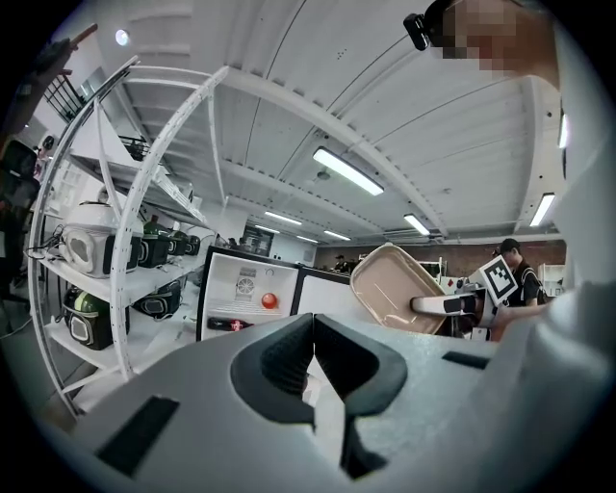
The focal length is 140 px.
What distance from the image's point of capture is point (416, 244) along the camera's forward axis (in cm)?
393.4

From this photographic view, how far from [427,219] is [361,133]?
289.0 centimetres

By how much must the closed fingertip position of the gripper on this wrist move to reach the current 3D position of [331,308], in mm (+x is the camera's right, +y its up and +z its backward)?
(75, -198, -426)

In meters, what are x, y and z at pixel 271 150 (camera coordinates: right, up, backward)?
(-0.634, 1.548, -2.123)

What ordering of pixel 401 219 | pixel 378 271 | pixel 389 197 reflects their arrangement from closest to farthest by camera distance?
pixel 378 271 < pixel 389 197 < pixel 401 219

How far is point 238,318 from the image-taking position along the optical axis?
0.680 meters

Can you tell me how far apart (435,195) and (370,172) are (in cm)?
138.1

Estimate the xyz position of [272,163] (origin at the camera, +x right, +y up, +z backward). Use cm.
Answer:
(-69.7, 151.2, -246.4)

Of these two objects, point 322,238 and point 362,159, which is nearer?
point 362,159

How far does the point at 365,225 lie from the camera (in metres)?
4.167

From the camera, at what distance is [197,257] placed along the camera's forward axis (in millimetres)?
1642

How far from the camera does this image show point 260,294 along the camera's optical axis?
0.784 metres

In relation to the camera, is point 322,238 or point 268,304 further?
point 322,238

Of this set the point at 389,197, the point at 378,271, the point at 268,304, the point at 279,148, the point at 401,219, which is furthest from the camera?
the point at 401,219

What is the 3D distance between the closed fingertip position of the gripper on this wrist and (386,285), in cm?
16.7

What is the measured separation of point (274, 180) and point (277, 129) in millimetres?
1380

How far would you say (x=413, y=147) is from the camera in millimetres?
1420

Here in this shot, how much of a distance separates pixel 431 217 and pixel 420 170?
1.412 m

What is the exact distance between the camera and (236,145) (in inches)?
81.33

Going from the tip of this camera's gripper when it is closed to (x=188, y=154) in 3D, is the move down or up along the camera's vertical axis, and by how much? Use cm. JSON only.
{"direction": "up", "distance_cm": 75.3}

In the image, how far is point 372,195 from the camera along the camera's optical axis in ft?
9.308

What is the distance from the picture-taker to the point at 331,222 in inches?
185.47

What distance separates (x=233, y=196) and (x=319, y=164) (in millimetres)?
3241

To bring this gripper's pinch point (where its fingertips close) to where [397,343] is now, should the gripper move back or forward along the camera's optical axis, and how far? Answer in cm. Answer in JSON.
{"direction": "back", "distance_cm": 5.5}

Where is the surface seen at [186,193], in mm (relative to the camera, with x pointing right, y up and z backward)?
(-991, 410, -921)

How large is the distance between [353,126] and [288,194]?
224.0cm

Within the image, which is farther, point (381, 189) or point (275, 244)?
point (275, 244)
